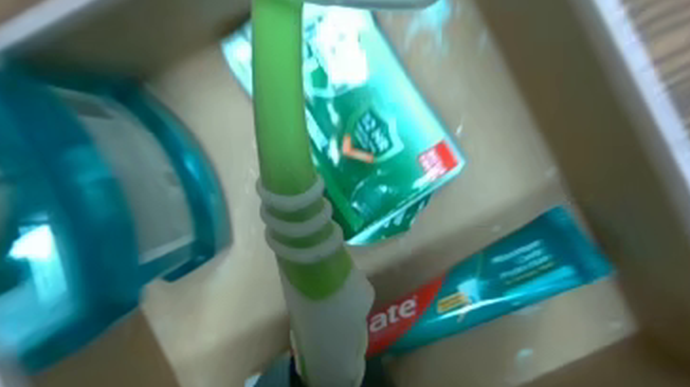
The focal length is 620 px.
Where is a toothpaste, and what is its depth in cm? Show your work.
Position in the image: (544, 258)
Edges: (469, 258), (492, 319)
Size in pixels = sqrt((492 - 469)^2 + (319 - 258)^2) = 65 px
Real size ≈ 2.4 cm
Depth = focal length * real size / size in pixels = 620 * 2.4 / 65 = 22.9 cm
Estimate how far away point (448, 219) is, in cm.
24.9
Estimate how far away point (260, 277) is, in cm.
25.7
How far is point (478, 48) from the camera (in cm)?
24.6
